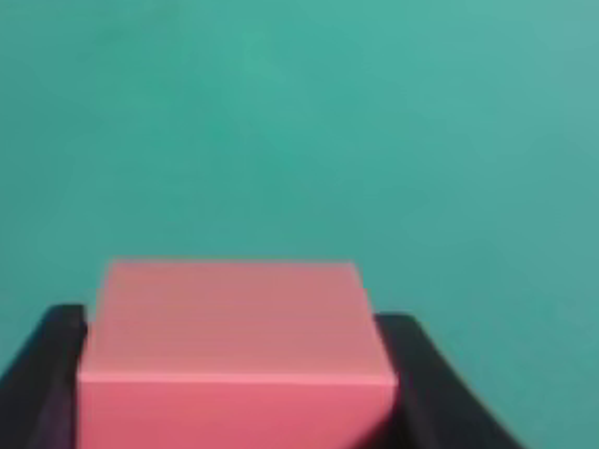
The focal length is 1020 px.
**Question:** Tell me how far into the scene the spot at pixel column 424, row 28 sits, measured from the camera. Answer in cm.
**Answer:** Approximately 24.5 cm.

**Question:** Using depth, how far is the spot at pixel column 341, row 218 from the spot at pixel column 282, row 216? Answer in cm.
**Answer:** Approximately 1.4 cm.

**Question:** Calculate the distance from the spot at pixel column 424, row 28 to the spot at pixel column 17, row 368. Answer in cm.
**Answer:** Approximately 16.6 cm.

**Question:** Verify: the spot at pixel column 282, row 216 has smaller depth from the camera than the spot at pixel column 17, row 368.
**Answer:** No.

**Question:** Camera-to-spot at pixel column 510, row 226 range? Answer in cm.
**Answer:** Approximately 25.3 cm.

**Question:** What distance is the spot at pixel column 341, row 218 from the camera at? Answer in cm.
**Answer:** Approximately 25.4 cm.

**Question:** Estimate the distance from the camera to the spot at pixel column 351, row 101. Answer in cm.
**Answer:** Approximately 24.9 cm.

